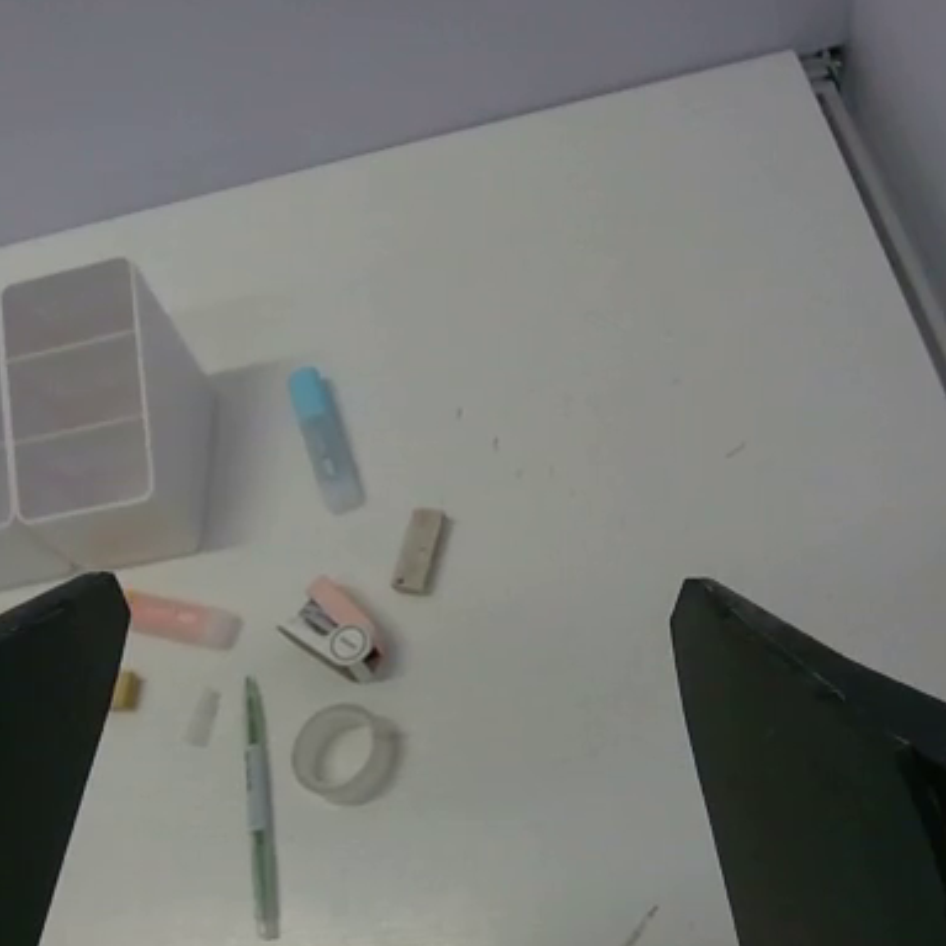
Query: how far is the green pen off the gripper centerline, left or right? In millimetres, please. Reply in plain English.
Result: The left-right offset of the green pen with respect to the end effector is 92 millimeters left.
Query: If we only count the gripper's forward direction, how far is the green pen from the fingertips? In millimetres, please. Reply in plain English.
Result: The gripper's remaining advance to be level with the green pen is 141 millimeters.
